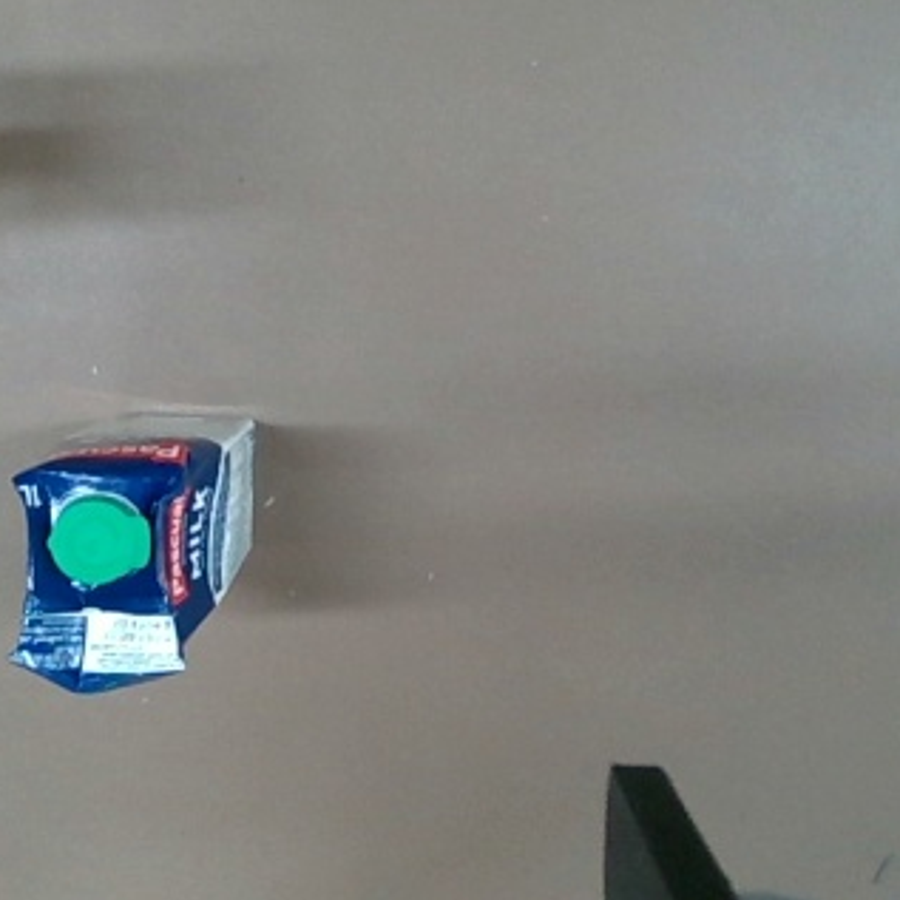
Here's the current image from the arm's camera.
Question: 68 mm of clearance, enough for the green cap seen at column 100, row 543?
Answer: yes

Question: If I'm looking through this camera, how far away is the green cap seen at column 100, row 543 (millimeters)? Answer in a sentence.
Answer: It's about 389 mm away.

